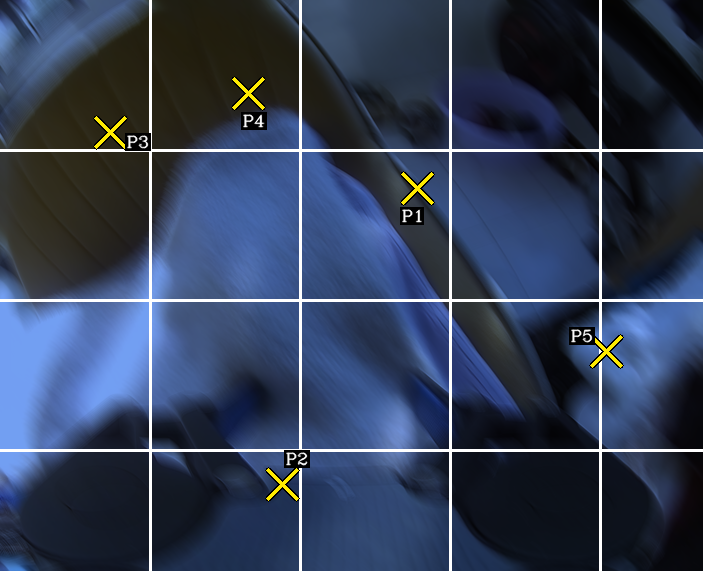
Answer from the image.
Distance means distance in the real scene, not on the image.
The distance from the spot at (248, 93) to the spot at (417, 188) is 170 millimetres.
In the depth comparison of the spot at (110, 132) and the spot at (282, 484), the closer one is the spot at (282, 484).
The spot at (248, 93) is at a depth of 240 millimetres.
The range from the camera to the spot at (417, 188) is 251 millimetres.
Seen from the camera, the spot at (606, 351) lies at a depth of 253 millimetres.
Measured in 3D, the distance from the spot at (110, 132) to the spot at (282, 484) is 340 millimetres.
